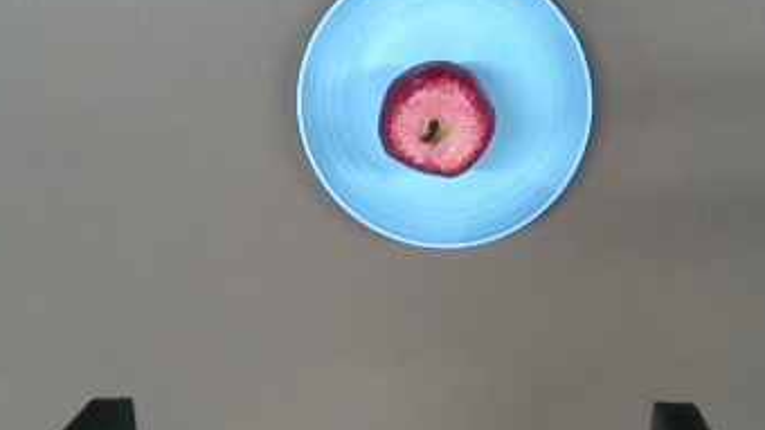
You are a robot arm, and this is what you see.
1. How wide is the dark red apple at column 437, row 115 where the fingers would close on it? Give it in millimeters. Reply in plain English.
That'd be about 70 mm.
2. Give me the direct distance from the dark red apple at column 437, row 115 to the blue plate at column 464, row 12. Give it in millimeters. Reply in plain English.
That's roughly 96 mm.
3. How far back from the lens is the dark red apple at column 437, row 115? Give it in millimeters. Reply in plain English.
Estimated at 530 mm.
